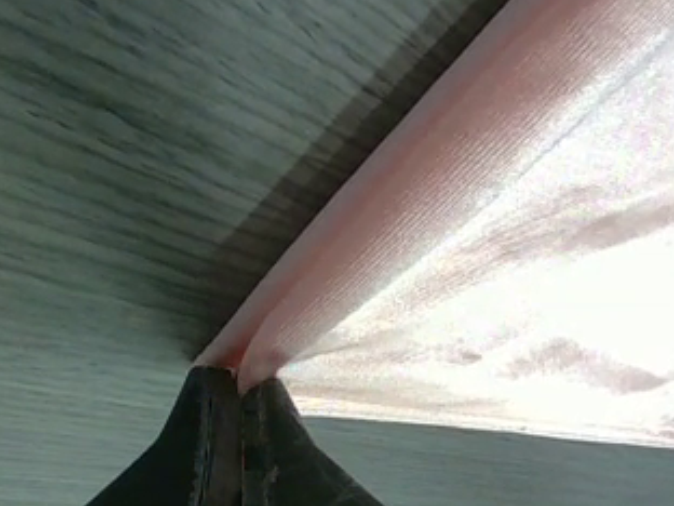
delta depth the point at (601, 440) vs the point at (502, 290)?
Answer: 10 cm
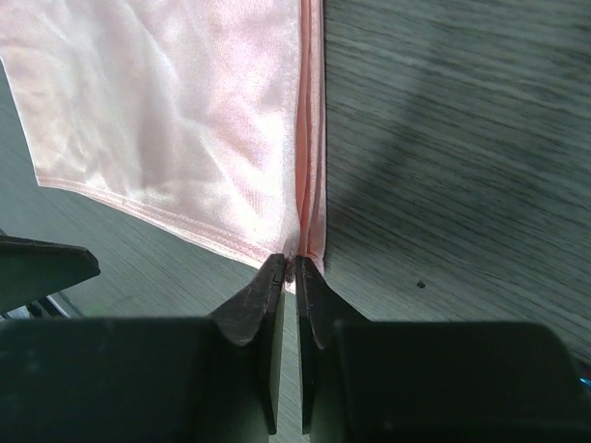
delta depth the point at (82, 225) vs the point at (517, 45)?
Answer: 21 cm
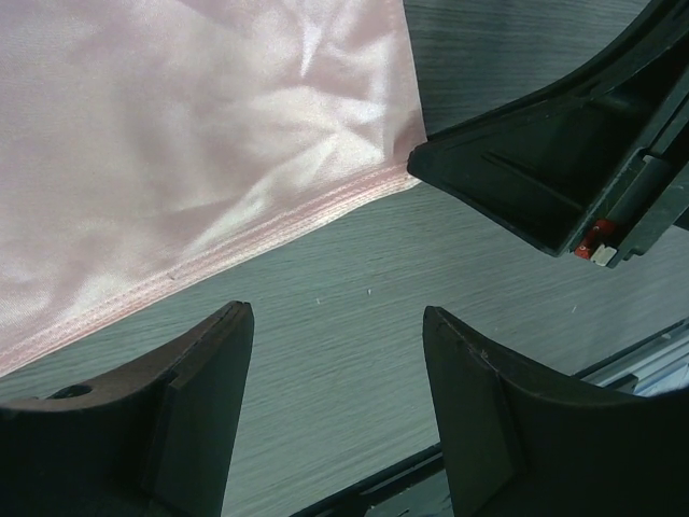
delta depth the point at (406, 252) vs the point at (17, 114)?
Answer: 12 cm
